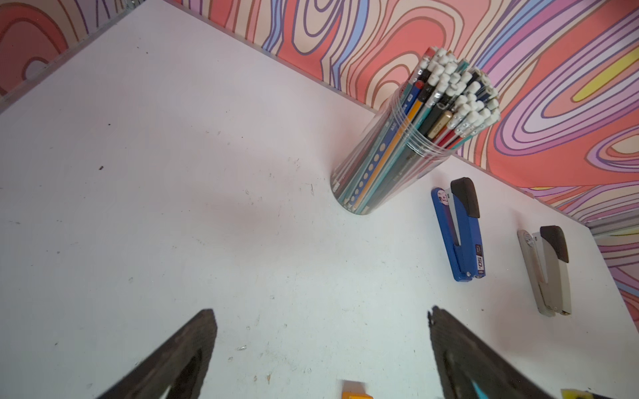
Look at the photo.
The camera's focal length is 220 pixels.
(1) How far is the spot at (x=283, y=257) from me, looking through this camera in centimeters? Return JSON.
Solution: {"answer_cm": 25.1}
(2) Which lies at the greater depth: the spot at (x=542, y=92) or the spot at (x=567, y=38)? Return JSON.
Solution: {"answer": "spot at (x=542, y=92)"}
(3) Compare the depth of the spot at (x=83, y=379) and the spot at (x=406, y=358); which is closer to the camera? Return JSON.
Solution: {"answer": "spot at (x=83, y=379)"}
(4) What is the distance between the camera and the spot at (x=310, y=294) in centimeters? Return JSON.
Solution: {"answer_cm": 24.6}
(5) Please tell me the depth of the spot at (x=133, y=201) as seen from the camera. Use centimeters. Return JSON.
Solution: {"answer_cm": 21.7}
